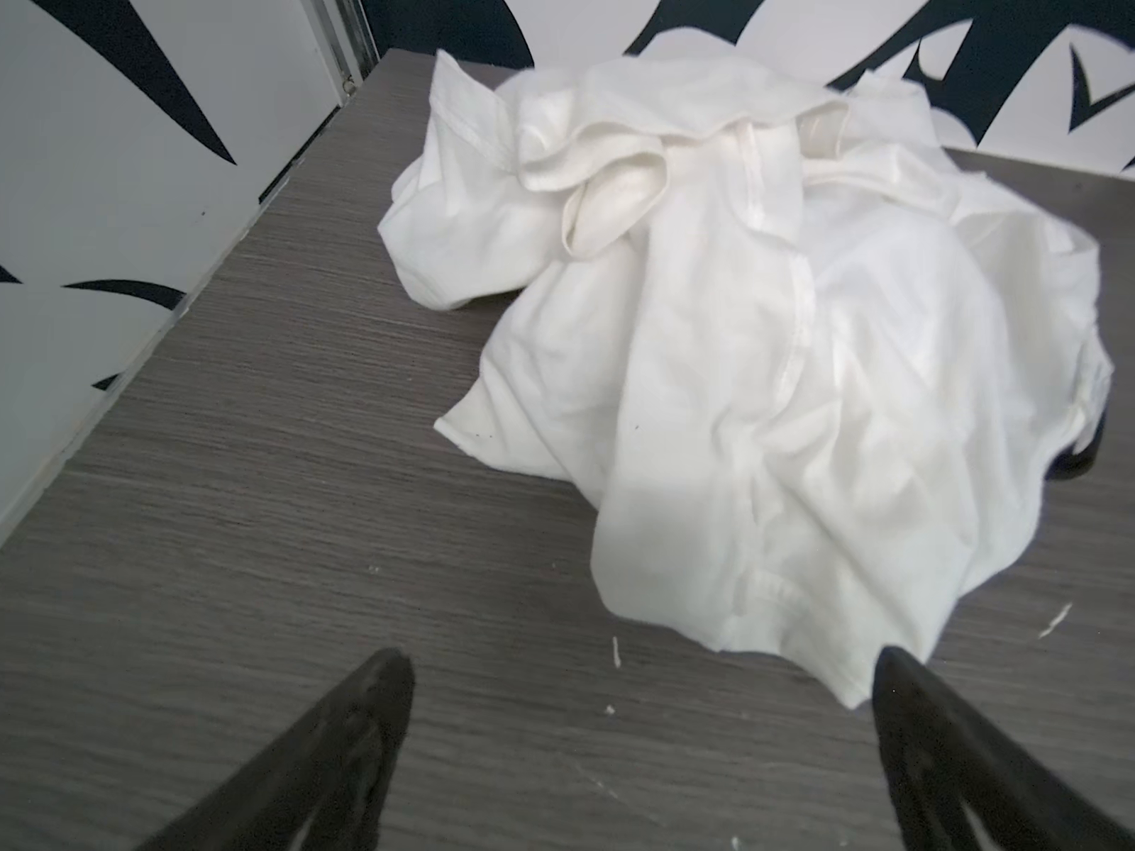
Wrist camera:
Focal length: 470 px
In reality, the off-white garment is 19.6 centimeters wide.
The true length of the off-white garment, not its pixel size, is 27.9 centimeters.
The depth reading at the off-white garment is 14.3 centimeters.
